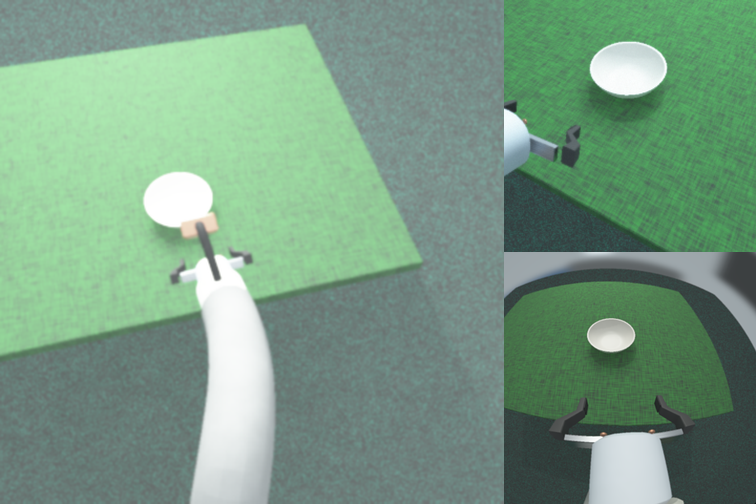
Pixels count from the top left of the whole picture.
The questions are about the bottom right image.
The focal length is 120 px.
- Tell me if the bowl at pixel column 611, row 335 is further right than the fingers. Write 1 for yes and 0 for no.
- 0
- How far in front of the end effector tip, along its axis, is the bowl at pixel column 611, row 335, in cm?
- 28.5 cm forward.
